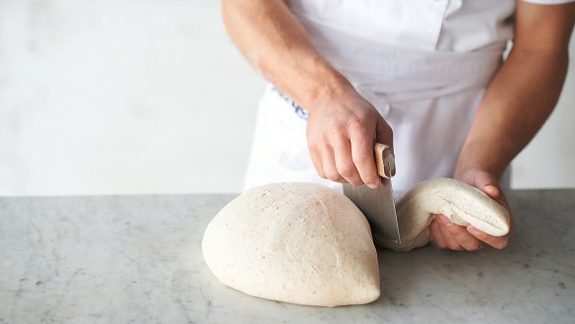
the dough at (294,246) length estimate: 20 centimetres
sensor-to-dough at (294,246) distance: 120 centimetres
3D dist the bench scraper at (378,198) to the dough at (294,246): 13 centimetres
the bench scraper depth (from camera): 126 centimetres
